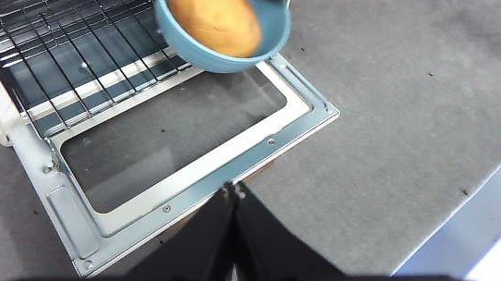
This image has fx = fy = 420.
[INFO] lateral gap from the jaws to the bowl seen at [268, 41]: 34 mm right
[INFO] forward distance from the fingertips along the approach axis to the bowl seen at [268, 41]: 311 mm
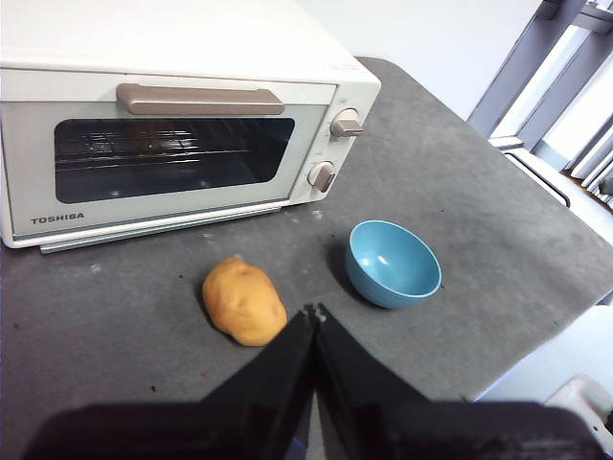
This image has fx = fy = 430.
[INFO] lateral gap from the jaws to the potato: 64 mm left
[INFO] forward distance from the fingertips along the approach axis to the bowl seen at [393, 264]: 405 mm
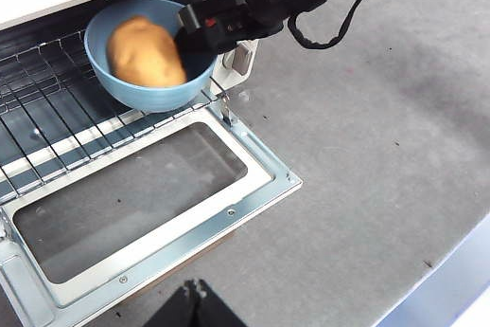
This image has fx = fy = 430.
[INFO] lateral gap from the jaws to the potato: 45 mm left
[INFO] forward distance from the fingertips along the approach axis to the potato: 305 mm
